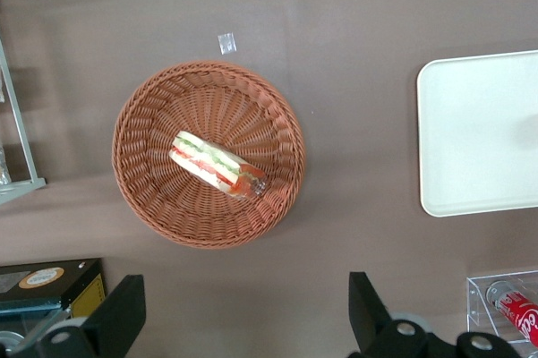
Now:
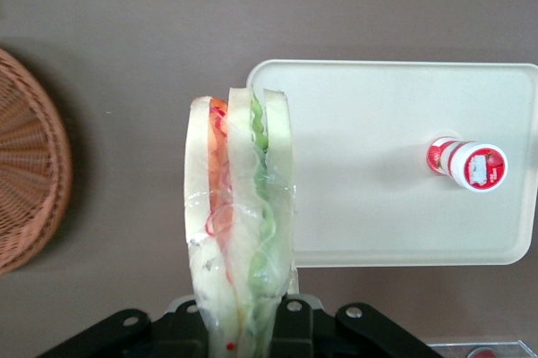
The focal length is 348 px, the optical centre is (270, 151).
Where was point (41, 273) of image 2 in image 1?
[264, 238]
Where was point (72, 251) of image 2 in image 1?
[287, 220]
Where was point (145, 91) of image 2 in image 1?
[339, 93]
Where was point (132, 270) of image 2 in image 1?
[331, 230]
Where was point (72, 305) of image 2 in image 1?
[287, 261]
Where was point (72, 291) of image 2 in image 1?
[287, 250]
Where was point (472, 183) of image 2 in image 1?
out of view
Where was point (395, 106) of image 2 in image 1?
[526, 85]
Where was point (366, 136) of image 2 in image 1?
[505, 110]
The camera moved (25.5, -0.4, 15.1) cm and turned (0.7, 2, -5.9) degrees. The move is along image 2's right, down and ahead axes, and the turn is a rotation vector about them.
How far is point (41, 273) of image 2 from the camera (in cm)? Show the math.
In image 1: (264, 238)
Lens distortion: small
With the camera's turn undone = (264, 238) rotated by (-0.7, -2, 5.9) degrees = (243, 241)
Shift in x = 243 - 41 = 202 px
Pixels from centre = 243 - 270 = -27 px
Depth = (focal length * move right - pixels from centre * move ahead) / shift = (348 * 25.5 - (-27) * 15.1) / 202 = (8874 - (-407.7)) / 202 = 9281.7 / 202 = 45.9 cm
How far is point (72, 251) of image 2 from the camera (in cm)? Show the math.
In image 1: (287, 220)
Lens distortion: small
With the camera's turn undone = (287, 220) rotated by (-0.7, -2, 5.9) degrees = (267, 225)
Shift in x = 267 - 72 = 195 px
Pixels from centre = 267 - 270 = -3 px
Depth = (focal length * move right - pixels from centre * move ahead) / shift = (348 * 25.5 - (-3) * 15.1) / 195 = (8874 - (-45.3)) / 195 = 8919.3 / 195 = 45.7 cm
